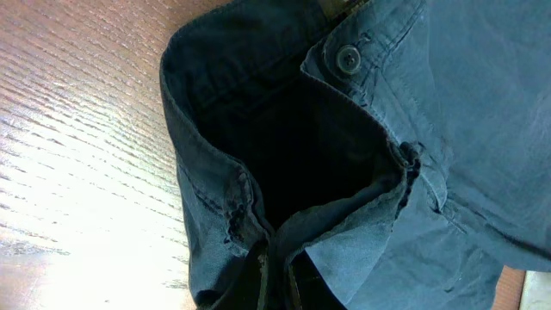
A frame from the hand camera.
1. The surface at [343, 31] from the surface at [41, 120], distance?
6.6 inches
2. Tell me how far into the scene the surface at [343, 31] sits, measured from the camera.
6.6 inches
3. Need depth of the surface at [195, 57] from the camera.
5.9 inches
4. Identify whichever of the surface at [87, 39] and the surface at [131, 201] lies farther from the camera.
the surface at [131, 201]
